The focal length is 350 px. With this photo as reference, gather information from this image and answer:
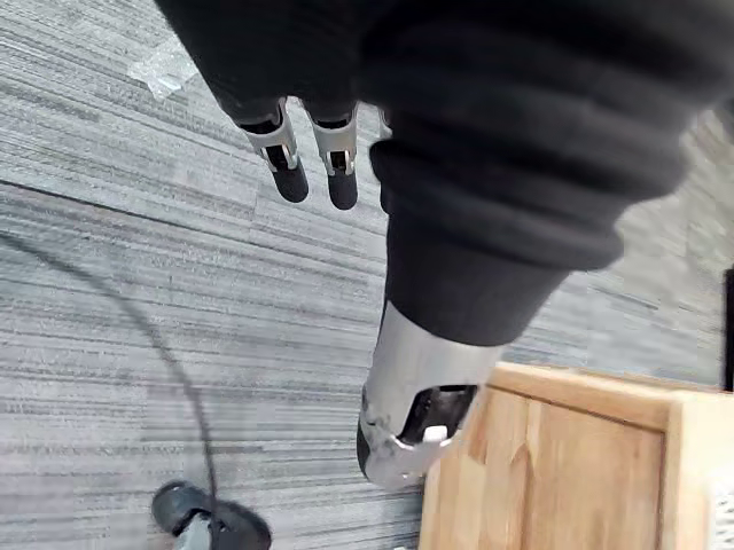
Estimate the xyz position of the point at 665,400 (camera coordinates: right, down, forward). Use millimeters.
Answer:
(278, 110, 326)

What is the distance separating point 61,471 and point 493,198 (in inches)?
22.73

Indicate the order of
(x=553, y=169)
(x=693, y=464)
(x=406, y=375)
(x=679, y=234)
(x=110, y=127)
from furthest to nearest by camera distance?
(x=679, y=234), (x=110, y=127), (x=693, y=464), (x=406, y=375), (x=553, y=169)

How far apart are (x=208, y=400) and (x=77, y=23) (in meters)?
0.505

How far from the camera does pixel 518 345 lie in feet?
2.585

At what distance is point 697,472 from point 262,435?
0.508m

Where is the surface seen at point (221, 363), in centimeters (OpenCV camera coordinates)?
(-21.6, 11.2, 49.2)

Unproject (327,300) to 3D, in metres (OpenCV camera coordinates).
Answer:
(-0.077, 0.025, 0.567)

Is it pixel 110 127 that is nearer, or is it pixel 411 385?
pixel 411 385

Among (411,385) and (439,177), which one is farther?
(411,385)

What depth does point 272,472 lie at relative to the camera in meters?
0.523

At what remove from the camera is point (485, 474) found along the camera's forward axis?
1.599 ft

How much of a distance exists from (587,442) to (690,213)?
133.4cm

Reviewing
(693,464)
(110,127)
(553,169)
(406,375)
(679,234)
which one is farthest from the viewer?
(679,234)

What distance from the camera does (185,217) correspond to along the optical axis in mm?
470

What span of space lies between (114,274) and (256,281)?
0.170 metres

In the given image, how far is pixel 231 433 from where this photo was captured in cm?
49.6

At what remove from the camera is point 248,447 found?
50.7cm

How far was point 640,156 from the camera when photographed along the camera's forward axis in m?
0.048

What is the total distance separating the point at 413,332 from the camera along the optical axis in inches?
2.85

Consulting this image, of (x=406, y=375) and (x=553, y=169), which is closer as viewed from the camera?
(x=553, y=169)

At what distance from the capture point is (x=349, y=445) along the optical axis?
0.583 meters

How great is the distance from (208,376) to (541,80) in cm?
53.0
